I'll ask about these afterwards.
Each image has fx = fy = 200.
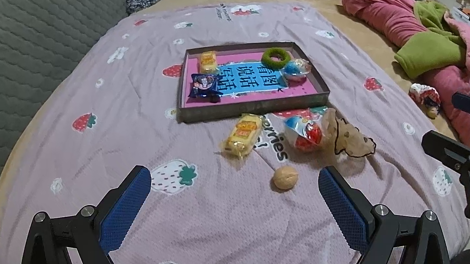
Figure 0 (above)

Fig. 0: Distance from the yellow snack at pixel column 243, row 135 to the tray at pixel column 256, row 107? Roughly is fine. 3 inches
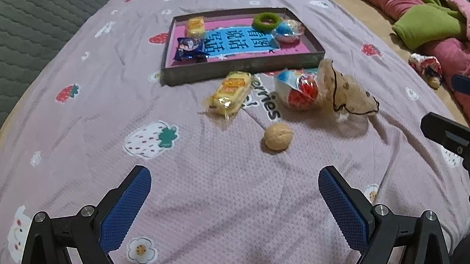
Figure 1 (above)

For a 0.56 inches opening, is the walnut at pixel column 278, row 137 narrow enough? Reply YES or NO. NO
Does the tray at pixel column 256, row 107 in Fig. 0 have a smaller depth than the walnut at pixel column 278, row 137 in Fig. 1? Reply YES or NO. NO
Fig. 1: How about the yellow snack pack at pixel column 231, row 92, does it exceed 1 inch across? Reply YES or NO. YES
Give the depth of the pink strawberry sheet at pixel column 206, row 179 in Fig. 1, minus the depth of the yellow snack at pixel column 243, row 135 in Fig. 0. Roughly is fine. -4 inches
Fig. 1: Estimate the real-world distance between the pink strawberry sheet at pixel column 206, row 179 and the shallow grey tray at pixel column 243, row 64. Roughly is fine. 8 inches
